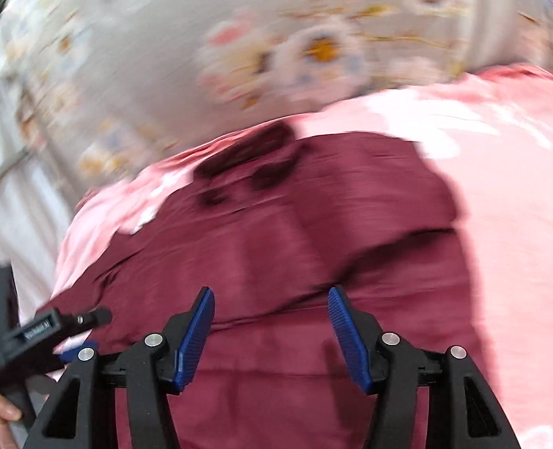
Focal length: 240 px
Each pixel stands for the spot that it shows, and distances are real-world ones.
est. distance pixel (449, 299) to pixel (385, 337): 4.3 inches.
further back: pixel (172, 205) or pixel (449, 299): Pixel (172, 205).
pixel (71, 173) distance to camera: 24.1 inches.
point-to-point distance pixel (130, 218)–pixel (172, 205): 7.6 inches.
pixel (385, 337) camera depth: 2.8 inches.
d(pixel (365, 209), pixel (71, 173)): 35.3 inches.
